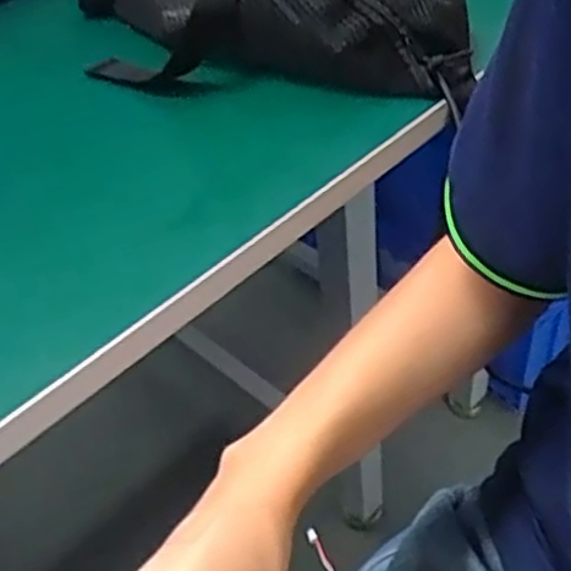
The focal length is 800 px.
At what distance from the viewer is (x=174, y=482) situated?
1076 millimetres

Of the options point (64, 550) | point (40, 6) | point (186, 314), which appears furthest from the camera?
point (64, 550)

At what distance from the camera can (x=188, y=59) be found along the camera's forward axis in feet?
1.645

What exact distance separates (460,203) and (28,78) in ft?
1.111

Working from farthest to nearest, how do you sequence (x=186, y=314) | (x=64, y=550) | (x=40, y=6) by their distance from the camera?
(x=64, y=550) → (x=40, y=6) → (x=186, y=314)

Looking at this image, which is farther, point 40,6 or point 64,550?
point 64,550

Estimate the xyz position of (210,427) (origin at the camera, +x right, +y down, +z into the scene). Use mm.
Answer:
(-98, 189, 1079)

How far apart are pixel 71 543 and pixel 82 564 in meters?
0.030

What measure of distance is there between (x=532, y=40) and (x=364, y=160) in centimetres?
15.9

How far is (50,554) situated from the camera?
3.331 feet

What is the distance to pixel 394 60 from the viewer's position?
47.6 cm

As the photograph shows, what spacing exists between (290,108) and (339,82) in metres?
0.034

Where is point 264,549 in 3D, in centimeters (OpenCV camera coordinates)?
(-0.8, 10.6, 32.6)

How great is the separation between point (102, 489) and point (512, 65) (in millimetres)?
858

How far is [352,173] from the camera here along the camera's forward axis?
1.446 feet

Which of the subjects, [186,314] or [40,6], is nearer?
[186,314]

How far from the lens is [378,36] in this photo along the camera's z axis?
468mm

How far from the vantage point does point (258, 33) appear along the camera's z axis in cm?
49.5

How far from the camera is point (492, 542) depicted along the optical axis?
1.543 ft

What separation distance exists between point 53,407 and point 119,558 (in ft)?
2.490

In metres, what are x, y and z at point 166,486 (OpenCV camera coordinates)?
(-0.155, 0.263, 1.071)

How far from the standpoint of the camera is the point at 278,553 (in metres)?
0.330
